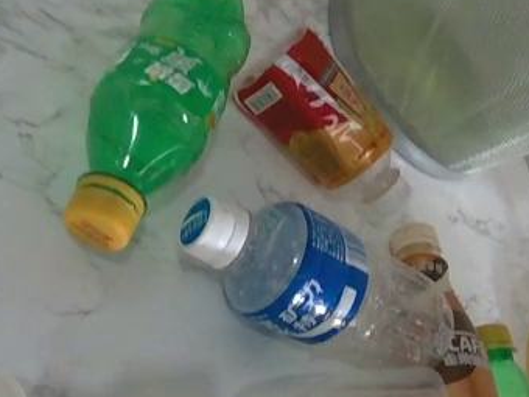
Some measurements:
the translucent bottle @ (297, 273) side relative to gripper (left/right): Right
end effector advance needed to reach the yellow cap @ (103, 210): 138mm
L/R of the yellow cap @ (103, 210) w.r.t. gripper: Left
